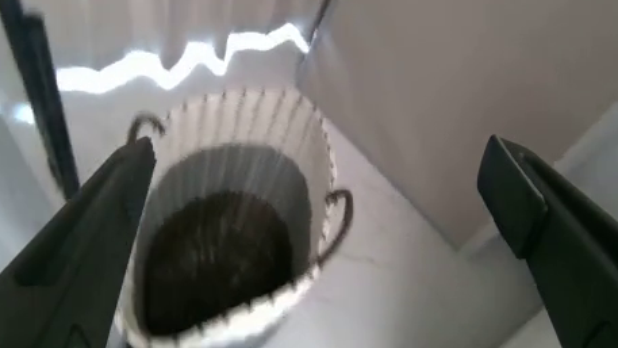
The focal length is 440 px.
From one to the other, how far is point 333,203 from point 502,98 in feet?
2.01

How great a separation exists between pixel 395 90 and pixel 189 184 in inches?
27.46

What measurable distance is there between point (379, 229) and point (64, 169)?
3.047 ft

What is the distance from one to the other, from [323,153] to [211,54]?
0.92m

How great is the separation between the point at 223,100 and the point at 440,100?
65.5 centimetres

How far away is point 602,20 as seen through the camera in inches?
34.89

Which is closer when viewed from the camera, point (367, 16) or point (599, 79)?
point (599, 79)

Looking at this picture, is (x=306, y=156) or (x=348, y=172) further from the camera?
(x=348, y=172)

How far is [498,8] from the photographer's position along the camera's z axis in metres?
1.03

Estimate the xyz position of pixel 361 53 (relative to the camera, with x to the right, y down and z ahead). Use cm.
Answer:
(16.8, -38.3, 137.7)

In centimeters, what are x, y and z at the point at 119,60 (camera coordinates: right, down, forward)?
(-61.7, -37.4, 138.6)

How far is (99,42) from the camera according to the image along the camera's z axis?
1.29m

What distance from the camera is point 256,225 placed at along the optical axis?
3.633ft

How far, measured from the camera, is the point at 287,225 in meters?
1.06

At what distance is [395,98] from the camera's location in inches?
52.29

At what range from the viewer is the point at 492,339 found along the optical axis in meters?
1.18

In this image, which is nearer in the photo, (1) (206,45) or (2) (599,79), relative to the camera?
(2) (599,79)

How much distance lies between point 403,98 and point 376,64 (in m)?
0.14

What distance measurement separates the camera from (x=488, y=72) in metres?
1.09

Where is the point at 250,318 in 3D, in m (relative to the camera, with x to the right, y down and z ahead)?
(-0.081, 0.203, 0.621)

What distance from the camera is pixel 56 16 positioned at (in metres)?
1.13
